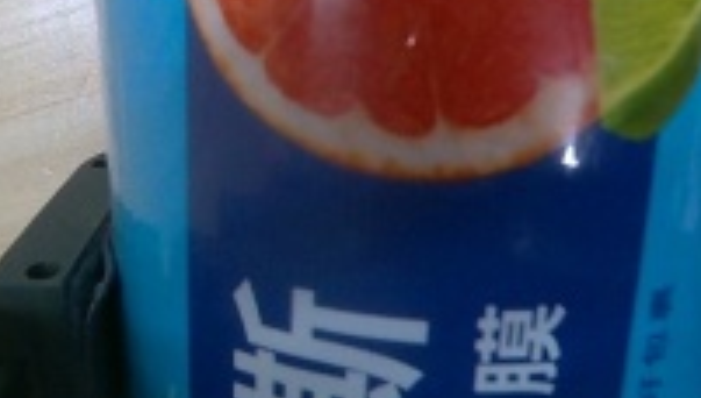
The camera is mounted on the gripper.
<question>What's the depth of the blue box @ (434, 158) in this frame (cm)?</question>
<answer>~5.5 centimetres</answer>
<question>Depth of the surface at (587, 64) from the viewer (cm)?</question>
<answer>~5.4 centimetres</answer>
